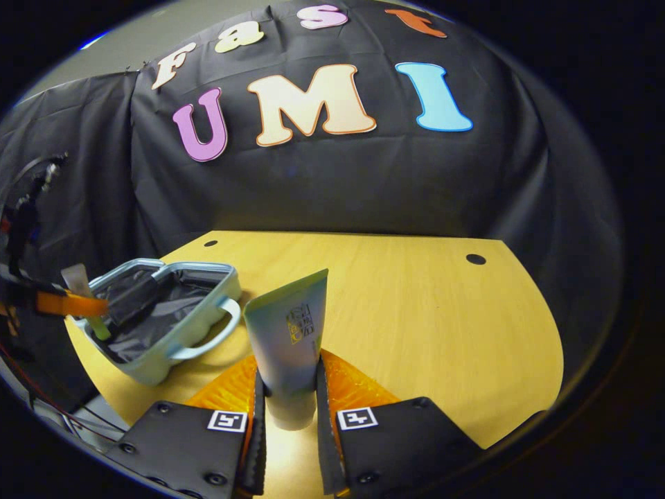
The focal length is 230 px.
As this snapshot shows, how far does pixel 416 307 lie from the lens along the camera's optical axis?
15.21 inches

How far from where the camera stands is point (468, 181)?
57.9cm

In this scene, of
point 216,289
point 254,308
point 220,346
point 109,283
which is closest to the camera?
point 254,308

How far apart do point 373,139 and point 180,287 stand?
2.359 ft

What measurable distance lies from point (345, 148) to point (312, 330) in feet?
2.138

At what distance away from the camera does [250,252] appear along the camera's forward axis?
0.653 meters

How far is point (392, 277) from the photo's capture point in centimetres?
48.5

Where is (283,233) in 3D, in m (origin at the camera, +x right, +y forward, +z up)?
(-0.174, 0.785, 0.064)

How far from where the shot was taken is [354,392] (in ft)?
0.291

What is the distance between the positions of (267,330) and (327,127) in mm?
688

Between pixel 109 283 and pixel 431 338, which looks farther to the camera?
pixel 109 283

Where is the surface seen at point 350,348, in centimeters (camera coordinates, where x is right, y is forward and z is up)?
(3.3, 30.8, -17.0)

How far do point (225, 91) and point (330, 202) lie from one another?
0.626 meters

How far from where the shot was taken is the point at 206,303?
0.319m

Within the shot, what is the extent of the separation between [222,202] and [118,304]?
1.959 feet

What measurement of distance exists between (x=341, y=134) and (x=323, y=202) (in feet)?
0.865

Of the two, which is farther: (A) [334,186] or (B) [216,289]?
(A) [334,186]

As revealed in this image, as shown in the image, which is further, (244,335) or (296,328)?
(244,335)

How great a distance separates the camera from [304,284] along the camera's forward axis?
10.3 cm

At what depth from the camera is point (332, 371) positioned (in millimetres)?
111

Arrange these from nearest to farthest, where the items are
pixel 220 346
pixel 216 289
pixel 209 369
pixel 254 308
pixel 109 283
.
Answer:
pixel 254 308 < pixel 209 369 < pixel 220 346 < pixel 216 289 < pixel 109 283

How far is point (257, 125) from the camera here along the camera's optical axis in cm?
61.3

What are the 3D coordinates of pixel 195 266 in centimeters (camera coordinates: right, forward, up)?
(-30.9, 43.6, -4.3)
